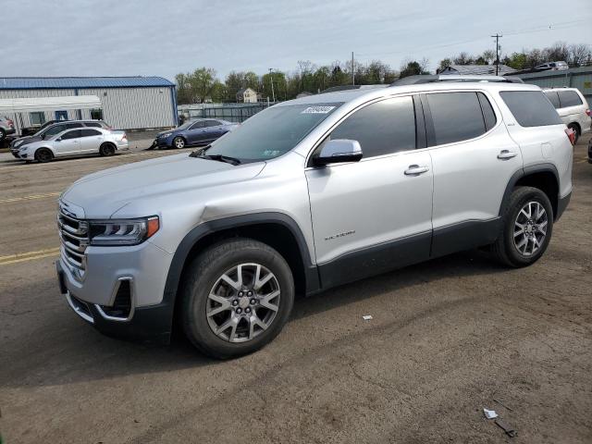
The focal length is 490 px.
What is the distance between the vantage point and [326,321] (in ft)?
13.1

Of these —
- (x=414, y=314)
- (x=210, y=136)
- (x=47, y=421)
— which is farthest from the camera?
(x=210, y=136)

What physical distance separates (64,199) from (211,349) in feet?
5.11

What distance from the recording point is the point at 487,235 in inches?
181

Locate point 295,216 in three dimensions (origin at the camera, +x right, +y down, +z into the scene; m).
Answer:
(0.00, -0.04, 3.47)

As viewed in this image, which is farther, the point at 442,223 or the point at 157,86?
the point at 157,86

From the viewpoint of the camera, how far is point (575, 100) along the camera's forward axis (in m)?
15.7

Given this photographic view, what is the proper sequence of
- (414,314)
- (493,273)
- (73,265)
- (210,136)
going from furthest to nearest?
1. (210,136)
2. (493,273)
3. (414,314)
4. (73,265)

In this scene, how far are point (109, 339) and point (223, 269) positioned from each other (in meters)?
1.30

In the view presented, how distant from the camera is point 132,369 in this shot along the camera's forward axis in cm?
339

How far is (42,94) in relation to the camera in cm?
4053

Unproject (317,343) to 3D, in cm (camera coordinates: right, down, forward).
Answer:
(16, 90, 362)

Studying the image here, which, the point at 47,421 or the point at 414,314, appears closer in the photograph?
the point at 47,421

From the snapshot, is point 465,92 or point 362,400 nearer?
point 362,400

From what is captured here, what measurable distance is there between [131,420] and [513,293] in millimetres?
3303

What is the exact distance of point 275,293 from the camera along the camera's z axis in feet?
11.3

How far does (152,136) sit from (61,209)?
37527 mm

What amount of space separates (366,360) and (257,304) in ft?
2.74

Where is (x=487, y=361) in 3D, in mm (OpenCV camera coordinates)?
(1274, 924, 3262)

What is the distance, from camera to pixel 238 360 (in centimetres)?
343

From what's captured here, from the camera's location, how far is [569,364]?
10.4ft

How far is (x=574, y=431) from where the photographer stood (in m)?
2.56

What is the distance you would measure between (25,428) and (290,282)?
5.99ft
